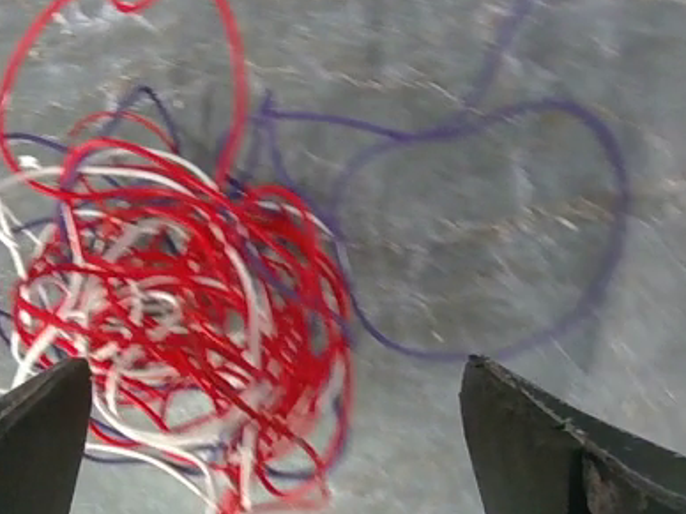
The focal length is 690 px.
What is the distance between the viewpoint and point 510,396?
4.75 inches

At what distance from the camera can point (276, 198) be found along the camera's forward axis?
22.1cm

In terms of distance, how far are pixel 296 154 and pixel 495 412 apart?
0.394 feet

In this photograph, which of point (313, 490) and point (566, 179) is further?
point (313, 490)

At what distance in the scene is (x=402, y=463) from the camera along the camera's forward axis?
0.746 ft

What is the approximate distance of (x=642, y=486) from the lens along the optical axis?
82 mm

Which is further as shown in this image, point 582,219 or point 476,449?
point 582,219

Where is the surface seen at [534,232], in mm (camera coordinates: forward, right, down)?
(209, 56, -7)

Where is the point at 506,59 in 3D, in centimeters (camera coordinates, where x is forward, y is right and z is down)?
(20.4, 4.6, -5.6)

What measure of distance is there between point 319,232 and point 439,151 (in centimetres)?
4.4

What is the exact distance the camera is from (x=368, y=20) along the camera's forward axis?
21.1cm

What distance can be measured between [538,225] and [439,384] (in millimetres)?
58

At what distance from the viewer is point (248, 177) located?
0.737 feet

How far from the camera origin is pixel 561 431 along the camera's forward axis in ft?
0.335

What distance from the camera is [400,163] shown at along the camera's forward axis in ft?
0.703

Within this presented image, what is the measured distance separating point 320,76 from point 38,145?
106 millimetres

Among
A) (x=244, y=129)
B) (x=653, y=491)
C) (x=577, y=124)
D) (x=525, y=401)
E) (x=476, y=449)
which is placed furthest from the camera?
(x=244, y=129)

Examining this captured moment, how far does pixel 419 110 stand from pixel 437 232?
0.121 feet

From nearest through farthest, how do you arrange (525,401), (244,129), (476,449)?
(525,401) → (476,449) → (244,129)

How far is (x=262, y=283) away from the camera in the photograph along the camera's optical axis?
215 mm

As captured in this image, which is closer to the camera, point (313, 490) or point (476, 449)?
point (476, 449)

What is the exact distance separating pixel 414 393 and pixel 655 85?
11.2cm

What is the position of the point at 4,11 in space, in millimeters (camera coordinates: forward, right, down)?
(236, -118, -86)
